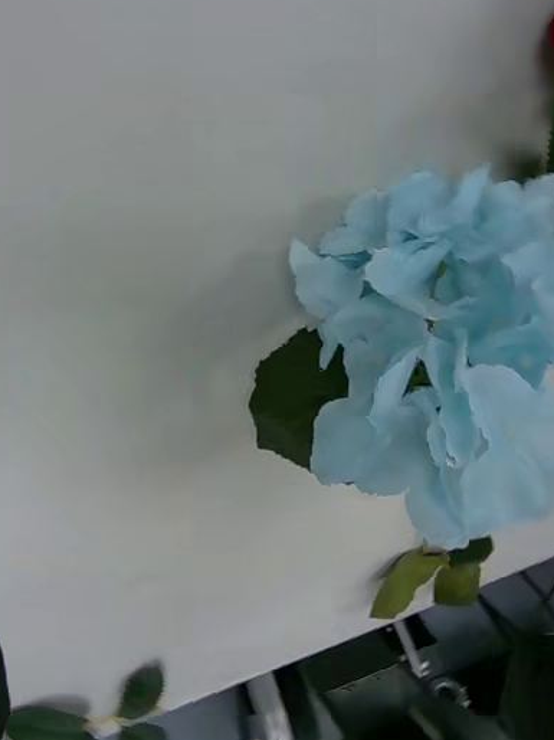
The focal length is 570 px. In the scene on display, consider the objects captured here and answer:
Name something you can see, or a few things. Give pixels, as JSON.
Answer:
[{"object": "hydrangea", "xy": [442, 341]}]

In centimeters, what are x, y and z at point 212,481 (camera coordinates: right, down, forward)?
(-3.6, 6.1, 30.9)

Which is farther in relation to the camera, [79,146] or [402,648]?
[402,648]

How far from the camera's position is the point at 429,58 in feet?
0.796

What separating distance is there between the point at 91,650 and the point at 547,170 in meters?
0.370

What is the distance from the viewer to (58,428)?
0.853ft

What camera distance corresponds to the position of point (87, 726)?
365 millimetres

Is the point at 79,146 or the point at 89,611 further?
the point at 89,611

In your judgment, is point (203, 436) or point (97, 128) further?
point (203, 436)

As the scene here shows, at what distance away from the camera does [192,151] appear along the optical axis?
0.224m

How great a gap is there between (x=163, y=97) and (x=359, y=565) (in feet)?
1.041

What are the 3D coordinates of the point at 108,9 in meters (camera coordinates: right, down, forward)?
(-0.058, -0.125, 0.192)

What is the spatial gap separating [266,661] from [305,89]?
0.373 meters

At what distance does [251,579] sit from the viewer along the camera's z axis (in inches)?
14.14

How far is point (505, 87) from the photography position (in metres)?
0.262

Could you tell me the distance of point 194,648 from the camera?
372 mm

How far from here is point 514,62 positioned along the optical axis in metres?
0.258

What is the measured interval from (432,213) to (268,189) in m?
0.071
